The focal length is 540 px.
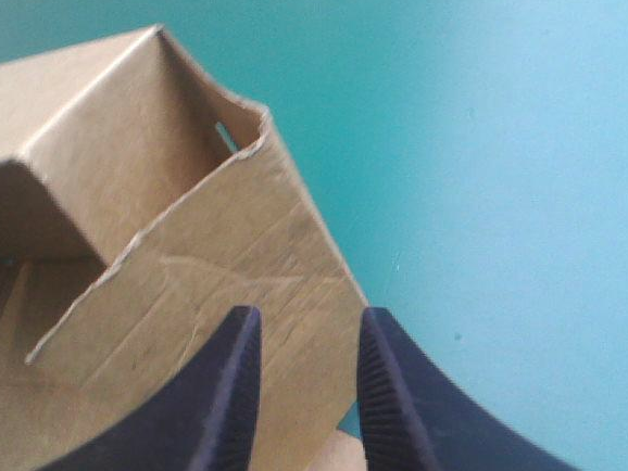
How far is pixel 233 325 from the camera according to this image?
4.22 inches

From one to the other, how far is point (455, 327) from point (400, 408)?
0.258m

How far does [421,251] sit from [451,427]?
28.6 cm

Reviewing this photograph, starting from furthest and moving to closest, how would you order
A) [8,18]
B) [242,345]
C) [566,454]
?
[8,18], [566,454], [242,345]

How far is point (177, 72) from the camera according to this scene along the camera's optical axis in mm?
245

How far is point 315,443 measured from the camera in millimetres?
307

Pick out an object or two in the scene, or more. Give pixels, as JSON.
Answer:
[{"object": "wall", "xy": [208, 251]}]

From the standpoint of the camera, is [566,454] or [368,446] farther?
[566,454]

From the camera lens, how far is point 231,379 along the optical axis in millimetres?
88

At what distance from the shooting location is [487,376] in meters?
0.311

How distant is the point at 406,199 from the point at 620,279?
0.136 metres

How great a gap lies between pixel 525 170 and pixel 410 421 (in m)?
0.318

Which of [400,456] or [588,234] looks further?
[588,234]

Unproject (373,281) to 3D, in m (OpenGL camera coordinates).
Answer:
(0.039, -0.030, -0.357)

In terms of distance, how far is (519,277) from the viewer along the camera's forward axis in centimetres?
33.1

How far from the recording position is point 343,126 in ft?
1.393

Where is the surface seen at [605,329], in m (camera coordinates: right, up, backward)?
(0.160, -0.051, -0.305)

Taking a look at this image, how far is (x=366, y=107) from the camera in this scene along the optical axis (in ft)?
1.400
